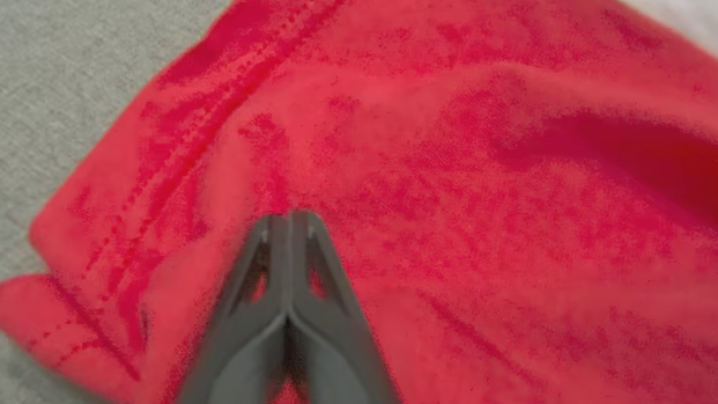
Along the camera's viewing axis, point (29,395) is 9.7 cm out.
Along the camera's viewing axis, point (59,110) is 13.8 cm out.
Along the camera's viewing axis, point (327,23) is 15.5 cm out.
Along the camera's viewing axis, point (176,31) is 16.7 cm out.
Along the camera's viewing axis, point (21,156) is 12.7 cm out.
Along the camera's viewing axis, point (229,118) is 13.7 cm out.
